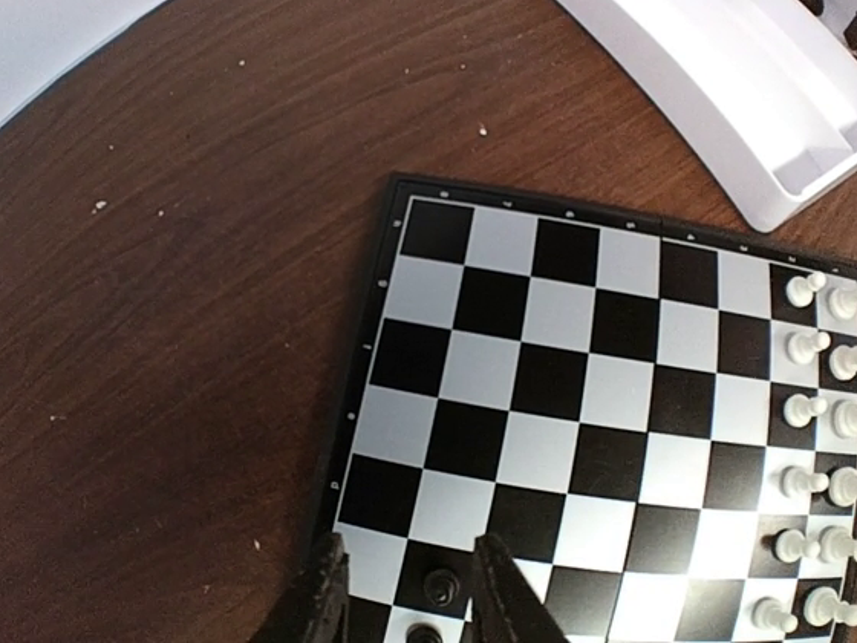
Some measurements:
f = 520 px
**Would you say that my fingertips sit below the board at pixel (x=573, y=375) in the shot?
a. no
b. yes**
b.

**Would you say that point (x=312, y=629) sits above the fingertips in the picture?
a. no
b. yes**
a.

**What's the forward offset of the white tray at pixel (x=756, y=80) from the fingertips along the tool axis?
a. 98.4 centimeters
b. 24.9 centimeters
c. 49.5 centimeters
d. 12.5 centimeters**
b.

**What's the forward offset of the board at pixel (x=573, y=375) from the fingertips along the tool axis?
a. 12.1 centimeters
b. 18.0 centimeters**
a.

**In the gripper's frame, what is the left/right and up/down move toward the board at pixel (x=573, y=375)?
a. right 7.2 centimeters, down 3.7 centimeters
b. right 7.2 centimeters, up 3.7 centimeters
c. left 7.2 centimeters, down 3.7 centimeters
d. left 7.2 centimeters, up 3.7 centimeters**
a.

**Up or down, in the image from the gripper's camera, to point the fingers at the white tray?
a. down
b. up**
b.

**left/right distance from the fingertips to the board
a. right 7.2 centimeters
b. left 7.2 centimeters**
a.

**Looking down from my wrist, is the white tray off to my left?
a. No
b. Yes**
a.

